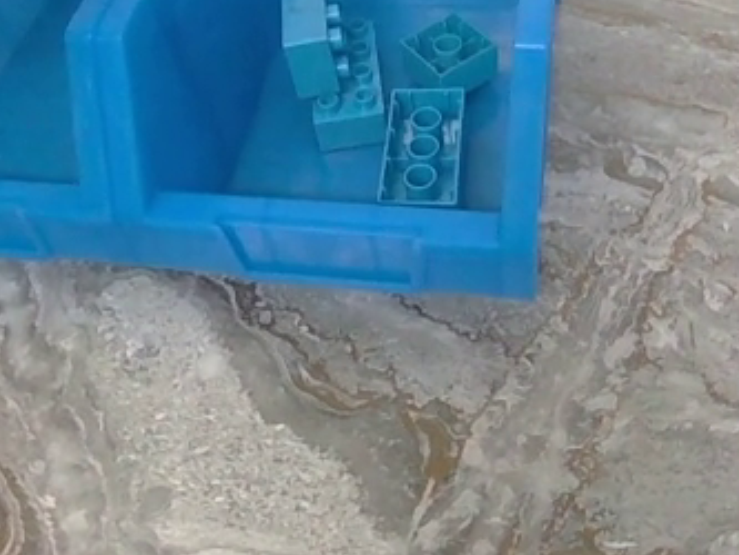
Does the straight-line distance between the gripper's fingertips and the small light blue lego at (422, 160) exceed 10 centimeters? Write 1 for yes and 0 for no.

1

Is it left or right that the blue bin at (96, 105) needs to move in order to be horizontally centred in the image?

Right.

